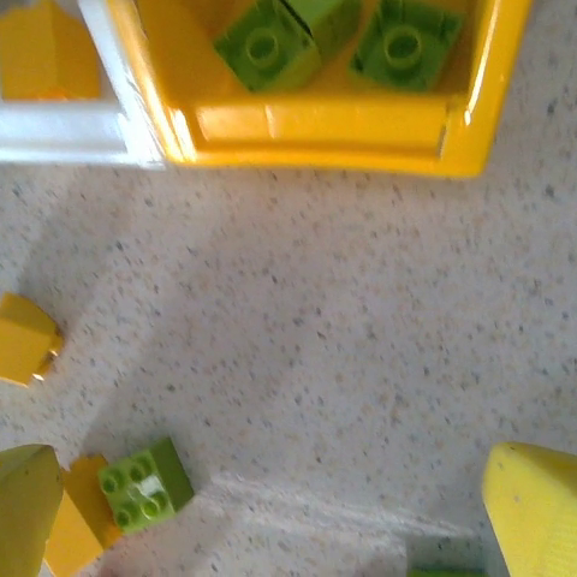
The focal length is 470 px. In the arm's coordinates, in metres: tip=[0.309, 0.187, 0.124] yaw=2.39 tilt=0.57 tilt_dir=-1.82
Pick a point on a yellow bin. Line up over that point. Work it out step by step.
Yellow bin: at (322, 126)
Spot straight below the gripper: (347, 381)
Error right in the picture ≈ -0.002 m
Error up in the picture ≈ 0.094 m
Picture right, in the arm's axes = (cos(yaw), sin(yaw)) = (cos(2.39), sin(2.39)) = (-0.731, 0.683)
Picture up, in the arm's axes = (-sin(yaw), cos(yaw)) = (-0.683, -0.731)
Move = error right · picture right + error up · picture up = -0.002 · (-0.731, 0.683) + 0.094 · (-0.683, -0.731) = (-0.063, -0.070) m
New position = tip + move = (0.309, 0.187) + (-0.063, -0.070) = (0.246, 0.117) m
Length of the move = √((-0.063)² + (-0.070)²) = 0.094 m
Already lined up (within 0.02 m)? 0.094 ≥ 0.02, so no
